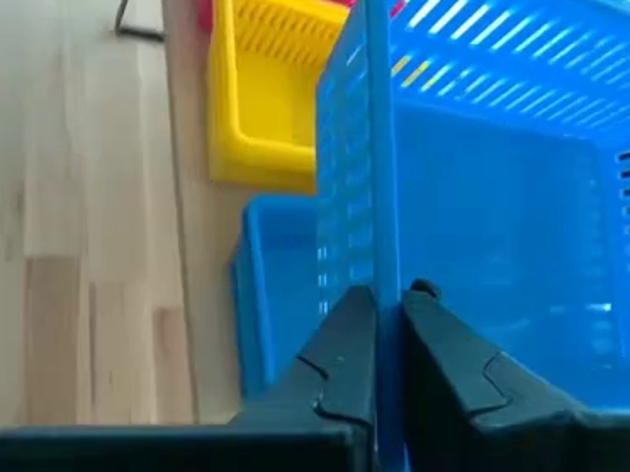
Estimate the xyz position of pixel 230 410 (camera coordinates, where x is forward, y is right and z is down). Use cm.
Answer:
(30.5, -4.6, 9.4)

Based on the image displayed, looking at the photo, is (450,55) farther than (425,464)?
Yes

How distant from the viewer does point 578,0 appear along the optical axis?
0.159 m

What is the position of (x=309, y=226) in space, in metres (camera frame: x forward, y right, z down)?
(0.324, -0.003, -0.006)

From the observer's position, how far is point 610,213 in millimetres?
228

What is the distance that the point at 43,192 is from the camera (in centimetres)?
43.5

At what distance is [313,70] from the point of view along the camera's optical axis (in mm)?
391

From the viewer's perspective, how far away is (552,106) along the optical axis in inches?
8.13

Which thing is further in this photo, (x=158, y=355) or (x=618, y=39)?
(x=158, y=355)

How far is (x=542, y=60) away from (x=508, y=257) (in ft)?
0.231

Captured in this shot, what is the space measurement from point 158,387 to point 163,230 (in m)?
0.130

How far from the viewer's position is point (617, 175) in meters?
0.231

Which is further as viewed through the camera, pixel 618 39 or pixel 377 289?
pixel 618 39

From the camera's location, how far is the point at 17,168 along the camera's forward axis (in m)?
0.430

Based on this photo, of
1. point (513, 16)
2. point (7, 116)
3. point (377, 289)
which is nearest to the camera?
point (377, 289)

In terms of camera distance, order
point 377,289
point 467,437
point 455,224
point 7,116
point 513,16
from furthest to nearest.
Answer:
point 7,116, point 455,224, point 513,16, point 377,289, point 467,437

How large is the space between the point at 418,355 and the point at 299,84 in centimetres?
32.8

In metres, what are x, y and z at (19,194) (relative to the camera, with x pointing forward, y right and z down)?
(0.425, -0.225, -0.032)

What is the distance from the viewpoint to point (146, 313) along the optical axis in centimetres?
44.9

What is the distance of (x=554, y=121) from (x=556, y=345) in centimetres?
8.7

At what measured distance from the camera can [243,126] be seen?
0.352 meters

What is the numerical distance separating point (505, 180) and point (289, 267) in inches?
6.66

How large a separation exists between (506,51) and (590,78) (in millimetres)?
41
